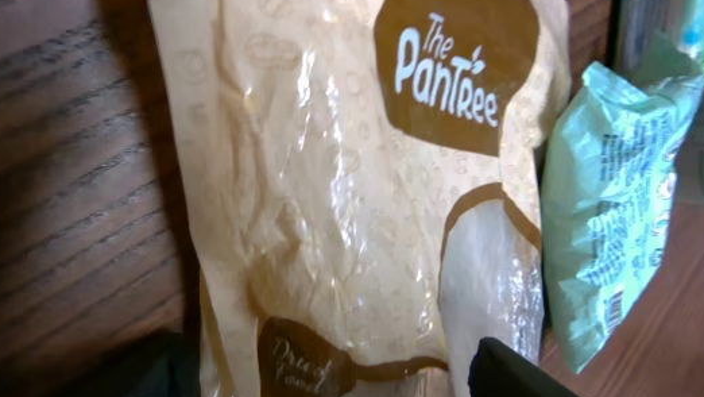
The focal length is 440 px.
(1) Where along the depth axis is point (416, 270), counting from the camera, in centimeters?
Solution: Its depth is about 10.7 cm.
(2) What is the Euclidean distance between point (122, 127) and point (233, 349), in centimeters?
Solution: Approximately 4.9 cm.
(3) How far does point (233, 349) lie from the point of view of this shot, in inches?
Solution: The depth is 3.5 in.
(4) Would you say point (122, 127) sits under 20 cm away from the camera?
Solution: Yes
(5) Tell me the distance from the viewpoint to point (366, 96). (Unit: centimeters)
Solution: Somewhere near 9.3 cm.
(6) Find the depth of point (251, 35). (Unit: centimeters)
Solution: I'd say 7.7 cm.
